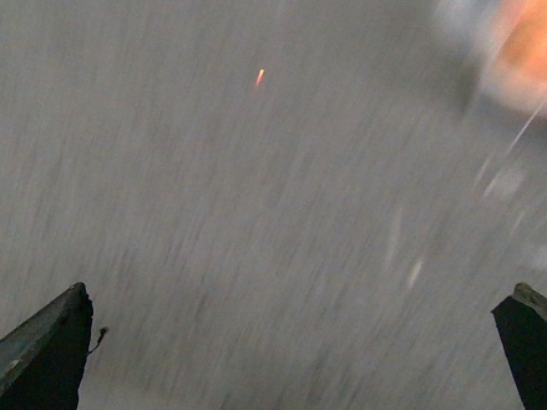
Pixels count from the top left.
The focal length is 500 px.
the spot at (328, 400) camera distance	17.5 centimetres.
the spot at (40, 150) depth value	20.9 centimetres.
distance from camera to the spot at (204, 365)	18.1 centimetres.
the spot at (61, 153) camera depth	20.8 centimetres.
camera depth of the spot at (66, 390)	8.8 centimetres.
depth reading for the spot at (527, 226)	19.9 centimetres.
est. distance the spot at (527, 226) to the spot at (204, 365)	13.5 centimetres.
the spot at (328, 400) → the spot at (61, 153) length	14.6 centimetres.
